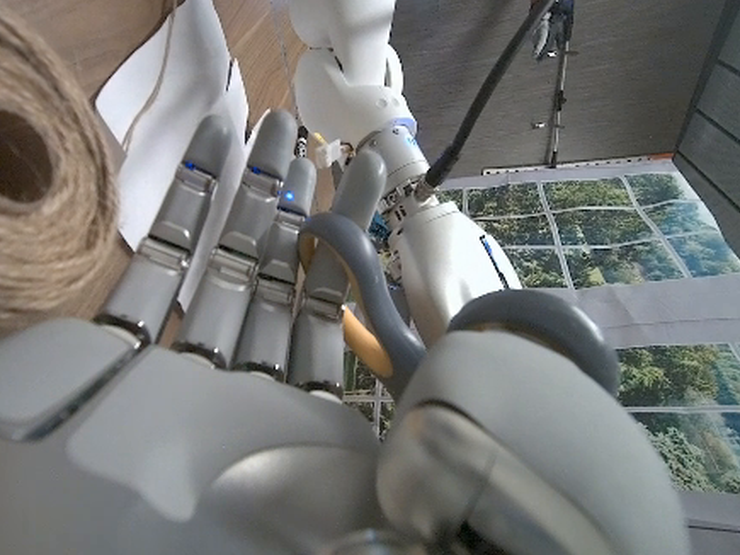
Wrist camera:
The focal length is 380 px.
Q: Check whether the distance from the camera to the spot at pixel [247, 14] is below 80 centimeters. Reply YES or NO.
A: YES.
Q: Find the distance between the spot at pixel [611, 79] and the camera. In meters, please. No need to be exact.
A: Roughly 1.93 meters from the viewpoint.
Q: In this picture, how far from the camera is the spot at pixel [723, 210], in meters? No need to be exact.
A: Somewhere near 1.92 meters.
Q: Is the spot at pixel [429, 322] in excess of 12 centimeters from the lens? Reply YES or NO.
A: YES.
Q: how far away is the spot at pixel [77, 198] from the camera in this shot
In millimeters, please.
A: The spot at pixel [77, 198] sits about 91 millimeters away.
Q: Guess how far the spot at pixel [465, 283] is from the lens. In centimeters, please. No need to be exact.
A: The depth is 29 centimeters.
